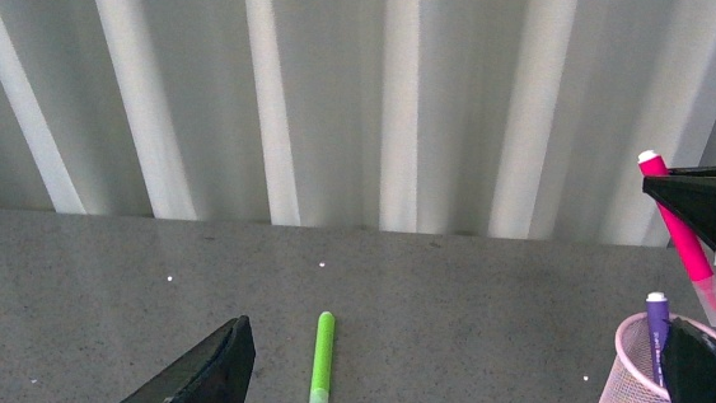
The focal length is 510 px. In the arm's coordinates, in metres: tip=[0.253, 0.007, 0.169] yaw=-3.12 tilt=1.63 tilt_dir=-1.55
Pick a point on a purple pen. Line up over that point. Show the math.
Purple pen: pixel (656, 300)
Going straight down, the gripper lands: below the image
Error right in the image ≈ 0.183 m
Error up in the image ≈ 0.230 m
Image right, in the arm's axes = (cos(yaw), sin(yaw)) = (cos(-3.12), sin(-3.12)) = (-1.000, -0.022)
Image up, in the arm's axes = (-sin(yaw), cos(yaw)) = (0.022, -1.000)
Move = error right × image right + error up × image up = 0.183 × (-1.000, -0.022) + 0.230 × (0.022, -1.000) = (-0.178, -0.234) m
Target = tip + move = (0.253, 0.007) + (-0.178, -0.234) = (0.075, -0.227) m
Length of the move = √((-0.178)² + (-0.234)²) = 0.294 m
Already lined up (within 0.02 m)? 0.294 ≥ 0.02, so no
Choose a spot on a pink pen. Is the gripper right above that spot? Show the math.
Pink pen: pixel (651, 164)
Going straight down, the gripper lands: below the image
Error right in the image ≈ 0.148 m
Error up in the image ≈ 0.220 m
Image right, in the arm's axes = (cos(yaw), sin(yaw)) = (cos(-3.12), sin(-3.12)) = (-1.000, -0.022)
Image up, in the arm's axes = (-sin(yaw), cos(yaw)) = (0.022, -1.000)
Move = error right × image right + error up × image up = 0.148 × (-1.000, -0.022) + 0.220 × (0.022, -1.000) = (-0.143, -0.223) m
Target = tip + move = (0.253, 0.007) + (-0.143, -0.223) = (0.110, -0.216) m
Length of the move = √((-0.143)² + (-0.223)²) = 0.265 m
Lined up (within 0.02 m)? 0.265 ≥ 0.02, so no
